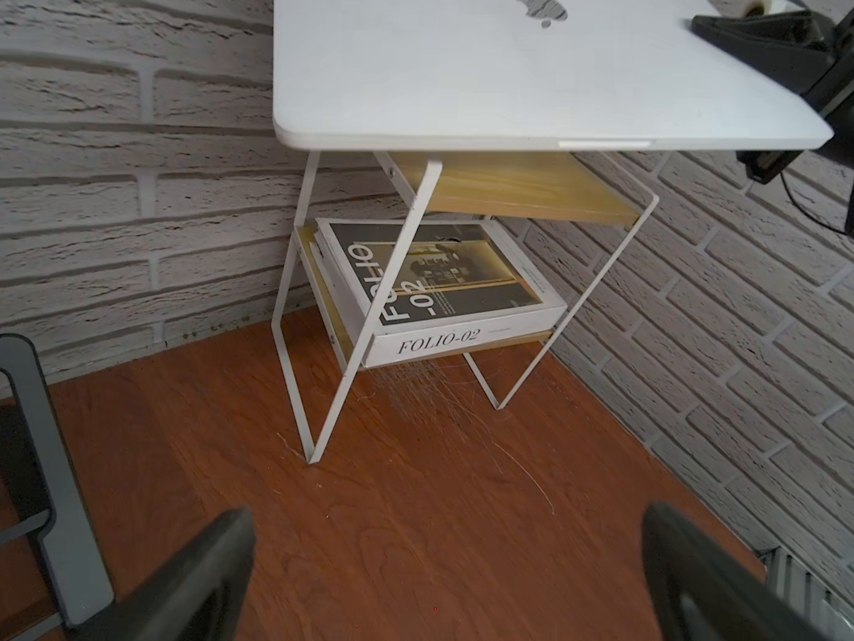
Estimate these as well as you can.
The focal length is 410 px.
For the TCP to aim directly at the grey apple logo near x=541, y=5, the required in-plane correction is 5.5 cm to the right and 11.8 cm up.
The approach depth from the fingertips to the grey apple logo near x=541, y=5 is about 22.6 cm.
